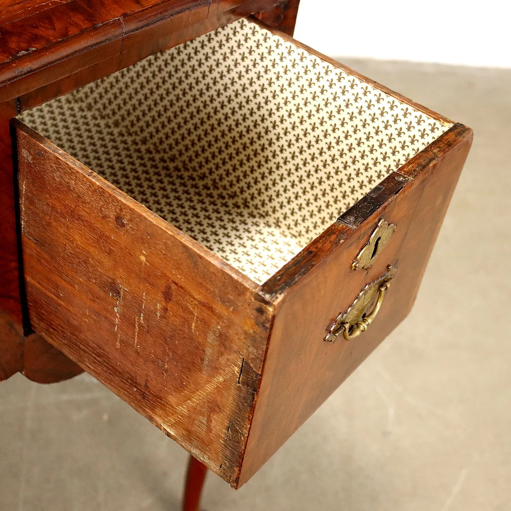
- the drawer side panel at pixel column 140, row 306 / the brass drawer handle at pixel column 360, row 308 distance: 0.182 m.
- range to the drawer side panel: 0.850 m.
